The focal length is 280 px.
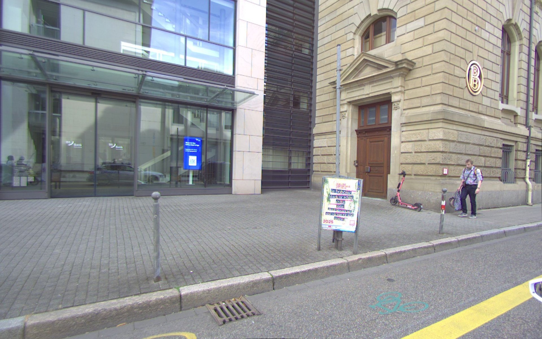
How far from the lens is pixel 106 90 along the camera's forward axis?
9.14m

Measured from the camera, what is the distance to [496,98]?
1152 cm

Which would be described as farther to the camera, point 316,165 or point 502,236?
point 316,165

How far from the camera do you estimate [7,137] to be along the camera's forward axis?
21.1m

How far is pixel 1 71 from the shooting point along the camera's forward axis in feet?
25.0

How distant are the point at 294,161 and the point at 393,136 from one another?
560 centimetres

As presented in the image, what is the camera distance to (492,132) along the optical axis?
1126 cm

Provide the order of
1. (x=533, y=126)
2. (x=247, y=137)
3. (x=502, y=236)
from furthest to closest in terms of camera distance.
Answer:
(x=533, y=126) → (x=247, y=137) → (x=502, y=236)

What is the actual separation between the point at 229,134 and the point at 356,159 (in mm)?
5778

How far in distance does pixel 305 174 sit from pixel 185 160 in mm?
19260

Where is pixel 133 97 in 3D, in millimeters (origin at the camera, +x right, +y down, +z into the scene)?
(-4812, -2463, 9572)

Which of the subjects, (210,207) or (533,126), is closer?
(210,207)

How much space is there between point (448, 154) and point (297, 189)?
6133 mm

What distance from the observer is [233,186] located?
11.3 m

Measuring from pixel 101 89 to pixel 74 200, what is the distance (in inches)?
140

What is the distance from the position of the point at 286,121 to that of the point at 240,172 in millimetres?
3923

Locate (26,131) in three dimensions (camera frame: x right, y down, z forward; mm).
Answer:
(-19458, -3046, 21938)

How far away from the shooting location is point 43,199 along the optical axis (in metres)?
8.00

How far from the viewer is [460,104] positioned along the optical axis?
10.0 meters

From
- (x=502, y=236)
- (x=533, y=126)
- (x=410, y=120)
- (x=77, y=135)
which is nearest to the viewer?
(x=502, y=236)

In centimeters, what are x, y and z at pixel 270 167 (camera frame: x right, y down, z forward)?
(-14, -21, 1399)

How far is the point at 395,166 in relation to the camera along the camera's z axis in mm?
10445
